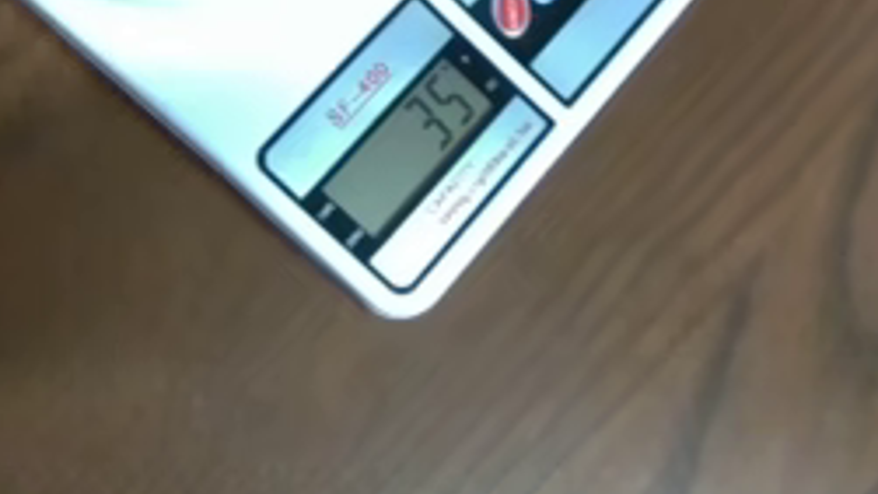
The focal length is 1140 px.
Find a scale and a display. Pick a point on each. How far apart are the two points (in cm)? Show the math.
Scale: at (383, 22), depth ~ 31.4 cm
Display: at (435, 120), depth ~ 31.4 cm
Difference in the image plane ~ 3.1 cm
Depth difference = 31.4 - 31.4 = 0.0 cm
Distance = sqrt(difference in the image plane**2 + depth difference**2) = sqrt(3.1**2 + 0.0**2) = 3.1 cm
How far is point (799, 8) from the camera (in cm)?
36.5
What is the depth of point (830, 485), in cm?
32.9
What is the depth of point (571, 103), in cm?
32.7
